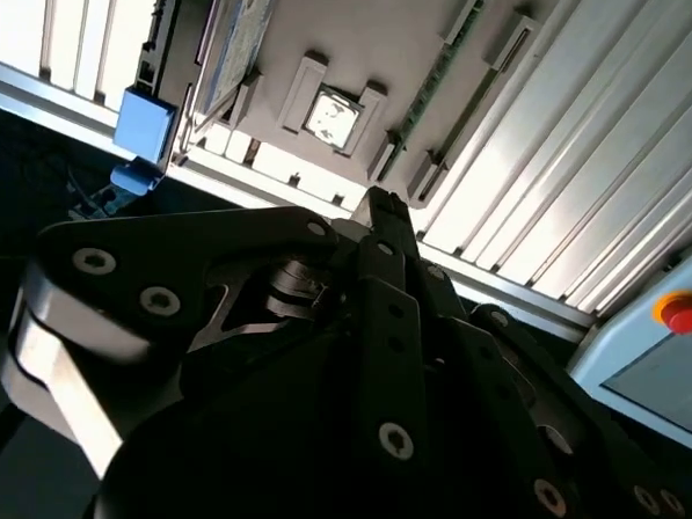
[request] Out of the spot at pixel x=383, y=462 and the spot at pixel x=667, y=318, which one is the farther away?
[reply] The spot at pixel x=667, y=318 is further.
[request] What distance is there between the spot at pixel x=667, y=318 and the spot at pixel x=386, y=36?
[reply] It's about 32.8 centimeters.
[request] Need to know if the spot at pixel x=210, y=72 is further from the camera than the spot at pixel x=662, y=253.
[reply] nope
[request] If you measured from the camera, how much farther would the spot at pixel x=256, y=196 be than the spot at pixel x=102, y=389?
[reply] 31.9 centimeters more distance.
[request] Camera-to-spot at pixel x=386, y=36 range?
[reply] Looks like 30.9 centimeters.
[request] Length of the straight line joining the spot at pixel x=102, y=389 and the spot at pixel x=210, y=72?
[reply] ~17.1 centimeters
